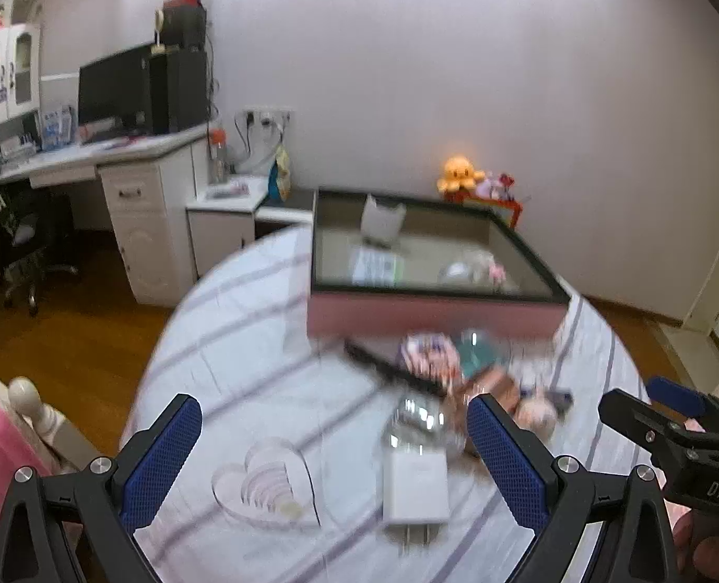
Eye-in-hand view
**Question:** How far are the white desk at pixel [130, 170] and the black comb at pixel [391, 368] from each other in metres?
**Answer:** 1.148 m

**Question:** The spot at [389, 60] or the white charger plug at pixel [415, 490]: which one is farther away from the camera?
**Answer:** the spot at [389, 60]

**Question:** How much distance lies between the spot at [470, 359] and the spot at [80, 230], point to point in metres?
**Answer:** 2.460 m

